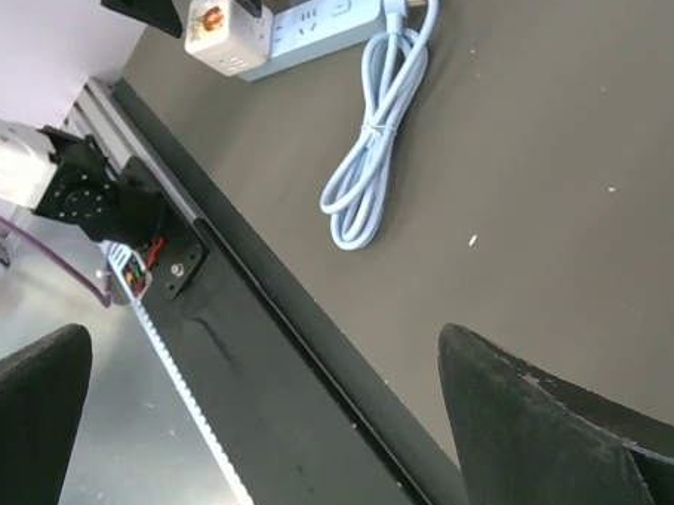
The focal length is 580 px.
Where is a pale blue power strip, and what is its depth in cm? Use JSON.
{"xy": [342, 18], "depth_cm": 48.1}
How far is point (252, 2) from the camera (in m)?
0.478
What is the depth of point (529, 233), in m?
0.373
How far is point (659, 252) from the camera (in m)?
0.323
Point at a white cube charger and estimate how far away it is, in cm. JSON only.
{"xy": [230, 40], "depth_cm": 49.5}
